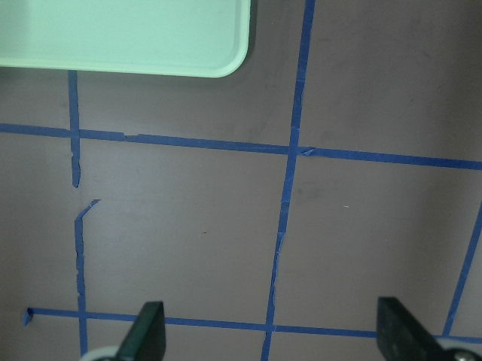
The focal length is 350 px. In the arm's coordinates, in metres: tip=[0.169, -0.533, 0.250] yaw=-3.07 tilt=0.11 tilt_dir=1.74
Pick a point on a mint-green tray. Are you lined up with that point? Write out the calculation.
Mint-green tray: pixel (191, 37)
Where the gripper would land: (251, 186)
Error right in the image ≈ -0.060 m
Error up in the image ≈ 0.162 m
Image right, in the arm's axes = (cos(yaw), sin(yaw)) = (cos(-3.07), sin(-3.07)) = (-0.997, -0.072)
Image up, in the arm's axes = (-sin(yaw), cos(yaw)) = (0.072, -0.997)
Move = error right × image right + error up × image up = -0.060 × (-0.997, -0.072) + 0.162 × (0.072, -0.997) = (0.071, -0.157) m
Goal = tip + move = (0.169, -0.533) + (0.071, -0.157) = (0.240, -0.690) m
Length of the move = √(0.071² + (-0.157)²) = 0.172 m
Lined up (within 0.02 m)? 0.172 ≥ 0.02, so no
